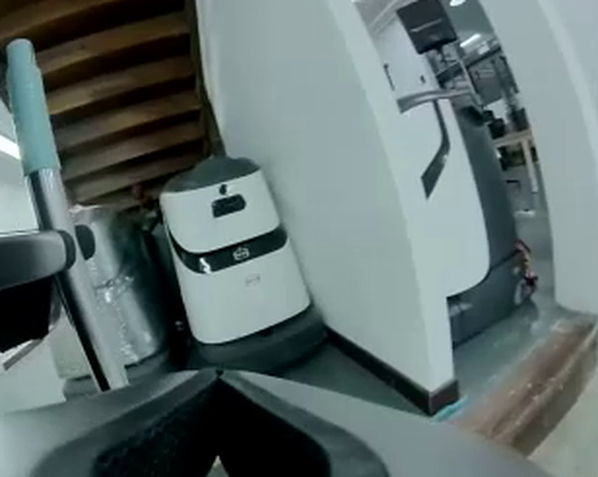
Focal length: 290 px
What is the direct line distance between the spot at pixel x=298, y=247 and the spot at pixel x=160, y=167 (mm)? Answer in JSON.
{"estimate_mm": 1444}

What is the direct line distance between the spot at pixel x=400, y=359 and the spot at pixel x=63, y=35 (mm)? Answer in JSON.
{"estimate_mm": 2220}

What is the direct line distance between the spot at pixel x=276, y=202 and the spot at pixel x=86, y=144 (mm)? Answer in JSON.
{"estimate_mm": 1424}

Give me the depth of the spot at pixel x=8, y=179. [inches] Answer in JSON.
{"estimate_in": 100.7}

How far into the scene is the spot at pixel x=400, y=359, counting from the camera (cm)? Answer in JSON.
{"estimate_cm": 100.4}

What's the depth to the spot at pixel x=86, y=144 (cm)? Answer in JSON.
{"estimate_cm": 164.3}

